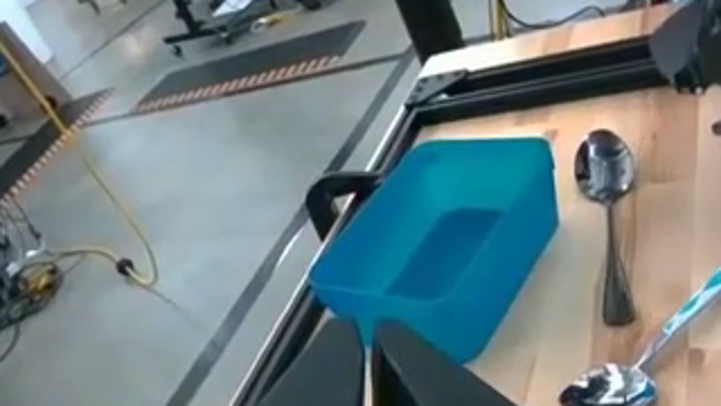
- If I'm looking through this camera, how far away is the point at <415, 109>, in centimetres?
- 79.8 cm or so.
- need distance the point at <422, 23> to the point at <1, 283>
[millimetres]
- About 2041 mm.
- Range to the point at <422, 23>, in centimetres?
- About 208.0 cm from the camera.
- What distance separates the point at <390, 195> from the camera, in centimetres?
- Depth: 60.5 cm.
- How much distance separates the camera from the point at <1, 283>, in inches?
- Roughly 114.7 in.
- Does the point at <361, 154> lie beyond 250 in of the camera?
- No.
